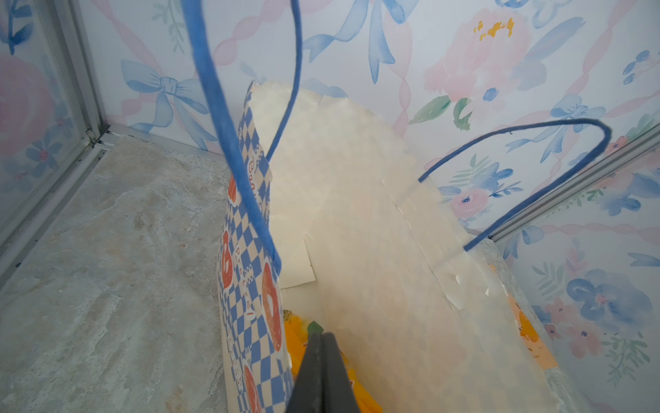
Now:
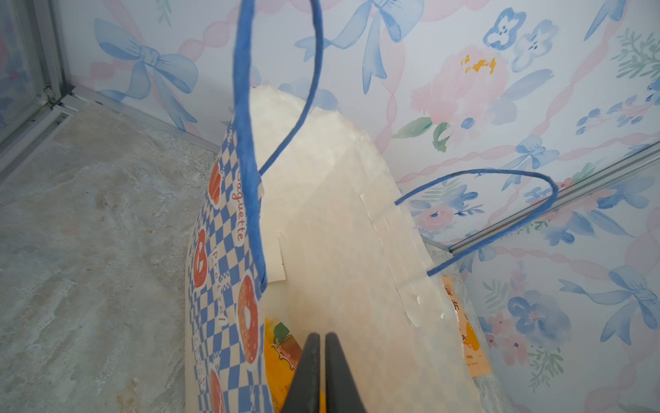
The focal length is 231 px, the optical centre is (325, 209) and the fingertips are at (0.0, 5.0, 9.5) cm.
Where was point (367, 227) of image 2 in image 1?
[392, 211]
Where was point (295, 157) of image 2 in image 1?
[310, 152]
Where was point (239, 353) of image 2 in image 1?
[268, 344]
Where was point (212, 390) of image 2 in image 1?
[247, 387]
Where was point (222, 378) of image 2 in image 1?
[255, 372]
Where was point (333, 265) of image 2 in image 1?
[361, 257]
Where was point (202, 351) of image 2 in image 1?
[236, 350]
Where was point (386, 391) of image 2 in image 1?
[434, 384]
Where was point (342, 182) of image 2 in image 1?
[361, 171]
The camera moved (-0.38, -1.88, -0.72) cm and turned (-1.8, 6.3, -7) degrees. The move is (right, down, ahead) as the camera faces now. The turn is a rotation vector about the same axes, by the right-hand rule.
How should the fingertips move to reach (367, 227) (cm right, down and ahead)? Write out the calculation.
In image 1: (392, 211)
Lens distortion: small, but non-square pixels can throw off triangulation
Depth by eye ≈ 28.2 cm
Right of the camera ≈ 5.1 cm
Down from the camera ≈ 2.0 cm
Offset = (right, down, depth) - fingertips = (5.1, 2.0, 28.2) - (0.0, 5.0, 9.5) = (5.1, -3.0, 18.7) cm
Is that point where the fingertips would close? no
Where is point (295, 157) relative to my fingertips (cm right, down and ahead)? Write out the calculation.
In image 1: (310, 152)
Lens distortion: small
Corrected for the turn = (310, 152) rotated by (1.8, -6.3, 7) degrees = (292, 141)
Disparity in y = 141 - 157 = -16 px
Pixels from centre = 141 - 209 = -68 px
Depth = (focal length × move down - pixels from centre × move ahead) / disparity = (231 × (-1.88) - (-68) × (-0.72)) / (-16) = (-434.28 - 48.96) / (-16) = -483.24 / (-16) = 30.2 cm
Right of the camera ≈ -4.0 cm
Down from the camera ≈ -6.4 cm
Offset = (right, down, depth) - fingertips = (-4.0, -6.4, 30.2) - (0.0, 5.0, 9.5) = (-4.0, -11.4, 20.7) cm
Is that point where the fingertips would close? no
